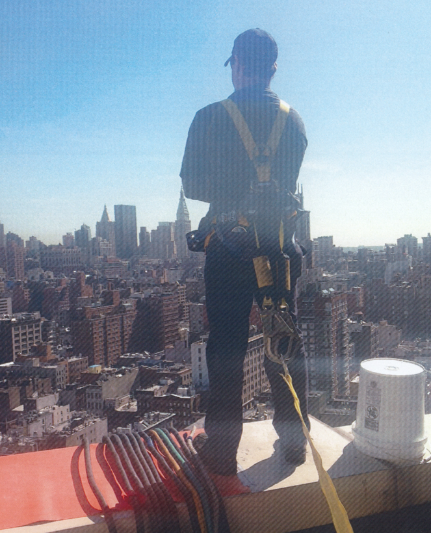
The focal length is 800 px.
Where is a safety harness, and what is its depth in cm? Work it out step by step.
Location: (272, 246)
Opposite edges: (231, 100), (280, 363)
Apparent size = sqrt((280 - 231)^2 + (363 - 100)^2) = 268 px
True size: about 104.9 cm
Distance from the camera = focal length * true size / apparent size = 800 * 104.9 / 268 = 313.1 cm
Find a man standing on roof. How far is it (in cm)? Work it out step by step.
Location: (246, 230)
Opposite edges: (233, 474), (246, 32)
Apparent size = sqrt((246 - 233)^2 + (474 - 32)^2) = 442 px
True size: about 177.3 cm
Distance from the camera = focal length * true size / apparent size = 800 * 177.3 / 442 = 320.9 cm
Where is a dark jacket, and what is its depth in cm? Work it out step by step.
Location: (229, 155)
Opposite edges: (184, 188), (296, 112)
Apparent size = sqrt((296 - 184)^2 + (188 - 112)^2) = 135 px
True size: about 54.2 cm
Distance from the camera = focal length * true size / apparent size = 800 * 54.2 / 135 = 321.2 cm
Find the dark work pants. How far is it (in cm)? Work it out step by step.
Location: (231, 357)
Opposite edges: (216, 238), (235, 472)
Apparent size = sqrt((235 - 216)^2 + (472 - 238)^2) = 235 px
True size: about 94.1 cm
Distance from the camera = focal length * true size / apparent size = 800 * 94.1 / 235 = 320.3 cm
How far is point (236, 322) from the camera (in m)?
3.203
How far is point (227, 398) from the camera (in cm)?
314.9
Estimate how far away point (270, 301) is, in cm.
307.6
